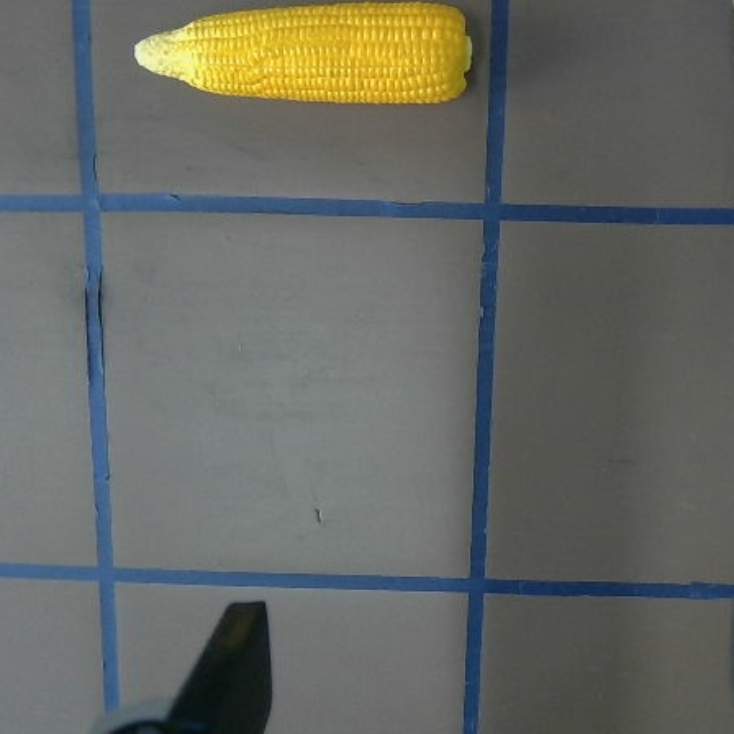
How far left/right must the TCP travel to sit in line with the corn? left by 5.7 cm
How far away along the pointing direction is the corn from the gripper fingertips? approximately 25.4 cm
